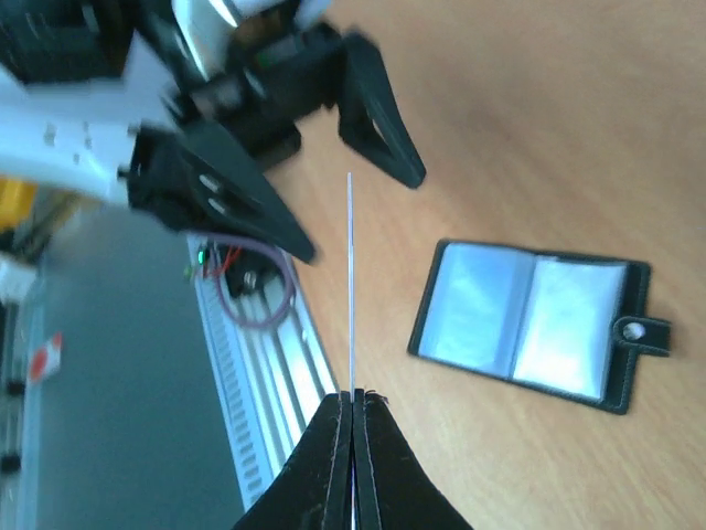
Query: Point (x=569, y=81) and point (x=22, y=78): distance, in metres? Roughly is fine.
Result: 0.41
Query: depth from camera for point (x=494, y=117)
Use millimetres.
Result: 394
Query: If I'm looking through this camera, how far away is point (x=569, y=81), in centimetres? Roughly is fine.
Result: 37
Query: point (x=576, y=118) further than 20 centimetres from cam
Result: Yep.
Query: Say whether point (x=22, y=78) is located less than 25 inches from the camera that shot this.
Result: Yep.
